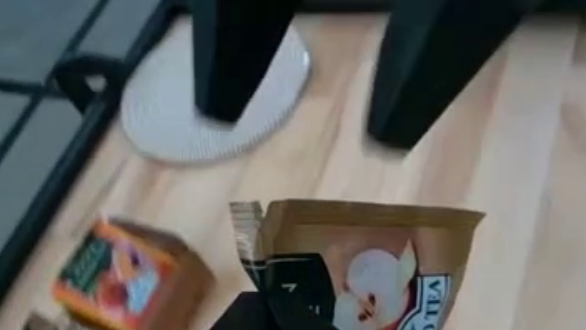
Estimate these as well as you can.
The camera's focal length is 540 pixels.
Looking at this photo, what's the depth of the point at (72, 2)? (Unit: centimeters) I'd say 256.5 cm.
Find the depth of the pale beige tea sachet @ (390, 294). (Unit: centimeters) It's 12.8 cm away.
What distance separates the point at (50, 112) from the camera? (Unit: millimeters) The camera is 2083 mm from the point at (50, 112).
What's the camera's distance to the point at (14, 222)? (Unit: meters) 1.770 m from the camera.
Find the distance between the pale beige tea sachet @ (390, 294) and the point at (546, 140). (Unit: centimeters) Looks like 32.7 cm.
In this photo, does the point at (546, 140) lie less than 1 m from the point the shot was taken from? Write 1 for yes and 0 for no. 1
